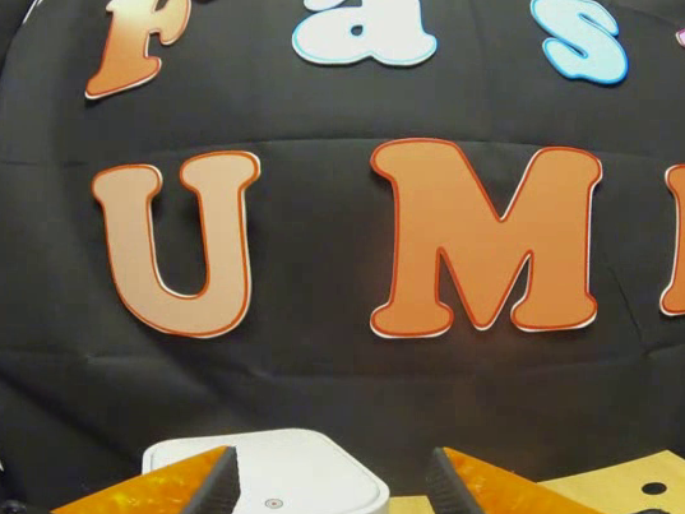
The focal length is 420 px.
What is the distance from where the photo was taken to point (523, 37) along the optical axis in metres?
0.58

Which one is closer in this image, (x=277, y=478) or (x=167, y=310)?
(x=277, y=478)

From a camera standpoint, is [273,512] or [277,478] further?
[277,478]

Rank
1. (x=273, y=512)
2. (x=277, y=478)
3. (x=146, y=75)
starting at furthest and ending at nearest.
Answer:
(x=146, y=75) > (x=277, y=478) > (x=273, y=512)

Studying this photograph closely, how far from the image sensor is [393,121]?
61.4cm

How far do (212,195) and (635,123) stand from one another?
763 mm

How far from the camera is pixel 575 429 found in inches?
25.29

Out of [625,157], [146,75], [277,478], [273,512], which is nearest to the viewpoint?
[273,512]

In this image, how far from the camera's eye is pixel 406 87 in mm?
609

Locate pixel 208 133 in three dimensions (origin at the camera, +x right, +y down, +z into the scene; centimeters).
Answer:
(-22.6, -24.0, 64.1)

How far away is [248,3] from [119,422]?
96.2 cm

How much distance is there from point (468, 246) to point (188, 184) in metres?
0.46

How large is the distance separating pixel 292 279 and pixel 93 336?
41.4 cm

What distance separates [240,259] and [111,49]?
591mm

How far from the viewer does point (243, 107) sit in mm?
634

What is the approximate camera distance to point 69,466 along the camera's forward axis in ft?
2.10

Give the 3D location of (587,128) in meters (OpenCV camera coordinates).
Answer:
(0.424, -0.256, 0.587)

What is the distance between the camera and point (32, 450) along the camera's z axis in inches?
23.93

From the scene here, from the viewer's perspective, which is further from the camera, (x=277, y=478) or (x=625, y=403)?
(x=625, y=403)

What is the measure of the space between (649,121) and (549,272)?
1.317 ft

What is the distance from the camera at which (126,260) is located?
0.65m

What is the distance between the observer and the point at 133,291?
0.65m

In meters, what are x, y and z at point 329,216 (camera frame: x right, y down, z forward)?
(-0.019, -0.071, 0.625)
